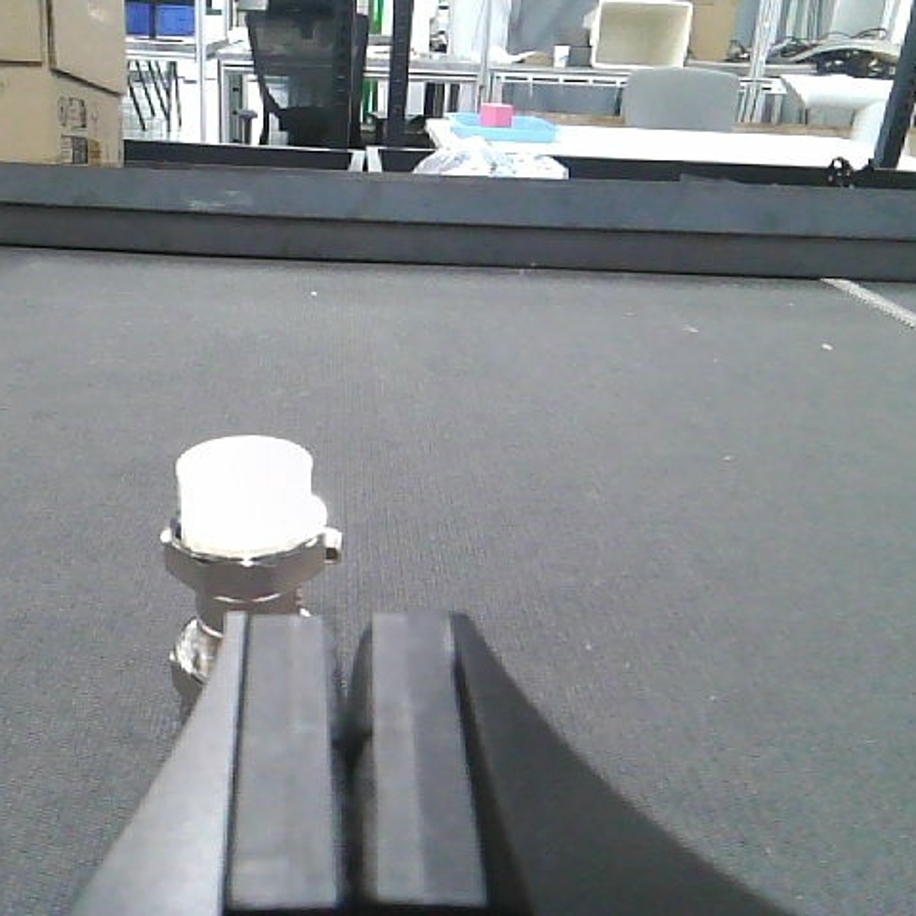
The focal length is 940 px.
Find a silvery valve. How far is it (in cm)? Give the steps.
Position in the image: (247, 539)
Endpoints: (171, 571), (338, 558)
Apparent size = sqrt((338 - 171)^2 + (571 - 558)^2) = 168 px
Physical size ≈ 4.6 cm
Distance = focal length * physical size / apparent size = 940 * 4.6 / 168 = 25.7 cm
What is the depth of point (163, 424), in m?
0.534
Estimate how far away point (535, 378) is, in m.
0.618
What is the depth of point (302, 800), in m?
0.079
